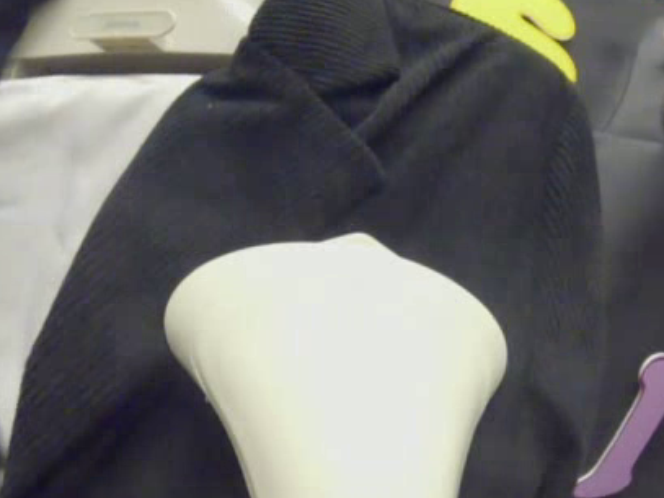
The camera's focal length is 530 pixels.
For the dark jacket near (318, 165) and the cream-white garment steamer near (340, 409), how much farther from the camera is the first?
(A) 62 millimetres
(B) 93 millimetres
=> (A)
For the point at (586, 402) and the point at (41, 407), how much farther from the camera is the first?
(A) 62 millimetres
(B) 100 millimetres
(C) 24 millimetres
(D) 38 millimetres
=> (D)
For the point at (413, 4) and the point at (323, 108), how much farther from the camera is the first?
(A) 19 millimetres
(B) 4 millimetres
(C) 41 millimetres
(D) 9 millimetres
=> (C)
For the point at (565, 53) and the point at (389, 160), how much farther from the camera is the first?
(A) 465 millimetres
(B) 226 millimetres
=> (A)
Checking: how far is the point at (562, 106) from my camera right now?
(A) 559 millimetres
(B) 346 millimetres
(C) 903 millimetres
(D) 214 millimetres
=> (D)
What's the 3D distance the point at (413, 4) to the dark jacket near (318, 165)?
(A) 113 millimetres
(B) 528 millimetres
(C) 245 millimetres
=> (A)
